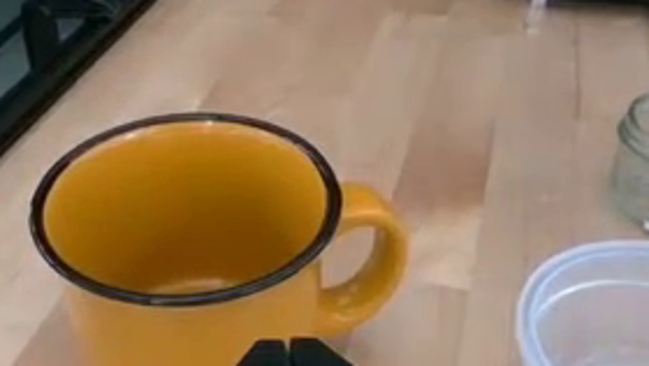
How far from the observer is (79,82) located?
0.531 m

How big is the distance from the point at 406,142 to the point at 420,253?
0.103m

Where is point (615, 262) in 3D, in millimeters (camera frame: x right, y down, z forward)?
(113, 33, 319)

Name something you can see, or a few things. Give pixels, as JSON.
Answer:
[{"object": "orange mug", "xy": [186, 293]}]

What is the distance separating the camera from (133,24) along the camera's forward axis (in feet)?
2.001

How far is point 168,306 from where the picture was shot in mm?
224

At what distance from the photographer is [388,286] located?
1.051ft

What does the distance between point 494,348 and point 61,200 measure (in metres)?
0.199

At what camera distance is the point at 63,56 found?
1.739ft

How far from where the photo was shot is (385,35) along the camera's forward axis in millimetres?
599

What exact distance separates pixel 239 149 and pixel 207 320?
0.313 feet

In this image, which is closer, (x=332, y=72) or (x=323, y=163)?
(x=323, y=163)

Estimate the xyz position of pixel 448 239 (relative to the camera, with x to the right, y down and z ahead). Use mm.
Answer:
(62, 30, 403)

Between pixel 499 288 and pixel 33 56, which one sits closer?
pixel 499 288

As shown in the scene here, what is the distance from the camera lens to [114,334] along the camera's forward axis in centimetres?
24.2

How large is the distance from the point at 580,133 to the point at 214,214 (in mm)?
267

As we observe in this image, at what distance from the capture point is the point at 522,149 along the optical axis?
47.6 cm

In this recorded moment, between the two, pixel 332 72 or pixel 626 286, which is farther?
pixel 332 72
